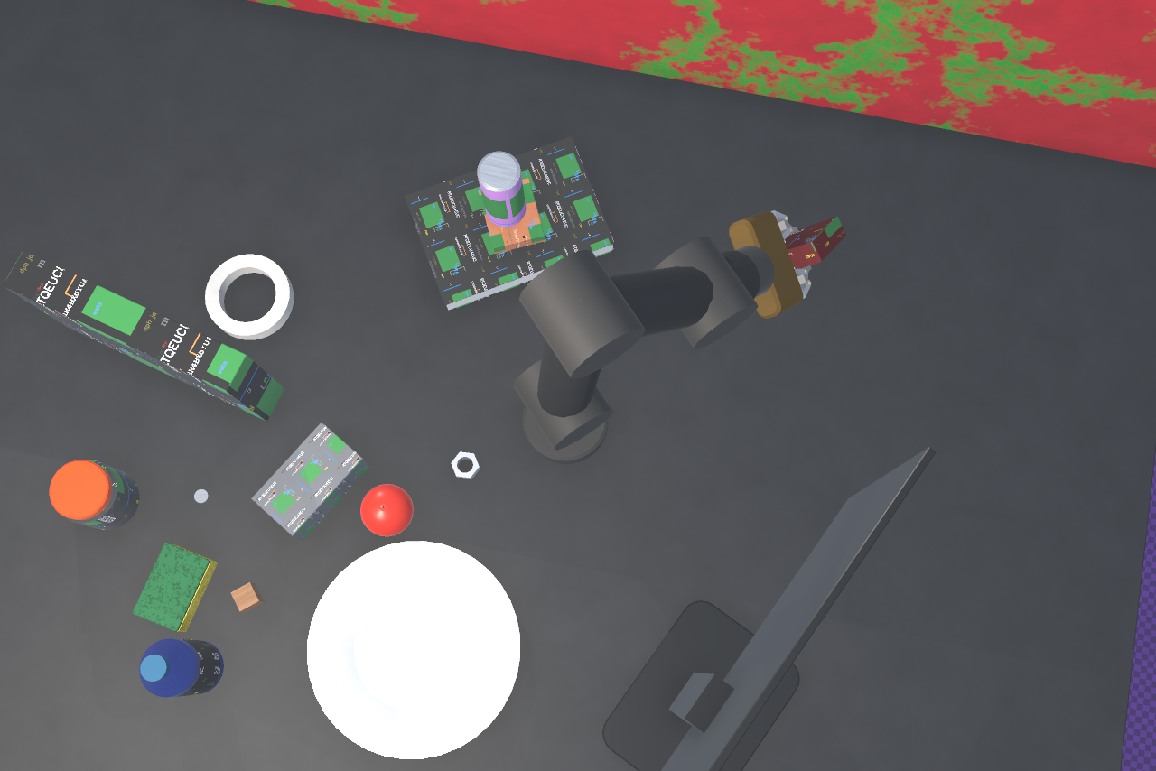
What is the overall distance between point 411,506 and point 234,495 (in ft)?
0.79

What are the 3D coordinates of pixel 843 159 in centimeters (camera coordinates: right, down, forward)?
(36.4, -31.1, 171.6)

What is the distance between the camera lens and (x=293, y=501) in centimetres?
156.0

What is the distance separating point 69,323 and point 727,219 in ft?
2.85

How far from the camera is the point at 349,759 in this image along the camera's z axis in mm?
1551

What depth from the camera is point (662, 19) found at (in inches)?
62.73

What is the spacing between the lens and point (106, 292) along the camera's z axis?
1.49 metres

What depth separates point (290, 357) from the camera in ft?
5.46

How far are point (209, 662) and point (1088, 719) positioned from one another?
1.09 metres

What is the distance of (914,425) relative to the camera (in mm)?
1635

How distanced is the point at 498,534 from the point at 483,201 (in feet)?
1.41

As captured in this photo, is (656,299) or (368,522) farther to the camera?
(368,522)

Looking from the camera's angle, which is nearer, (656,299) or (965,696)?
(656,299)

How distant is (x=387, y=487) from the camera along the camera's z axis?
62.00 inches

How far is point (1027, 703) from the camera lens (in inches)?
61.29

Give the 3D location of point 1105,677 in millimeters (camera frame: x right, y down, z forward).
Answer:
(660, 365, 1562)

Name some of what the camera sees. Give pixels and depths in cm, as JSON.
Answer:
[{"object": "box", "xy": [144, 335], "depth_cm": 147.8}, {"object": "sponge", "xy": [174, 588], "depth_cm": 156.1}]

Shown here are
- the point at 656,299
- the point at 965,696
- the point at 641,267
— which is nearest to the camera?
the point at 656,299
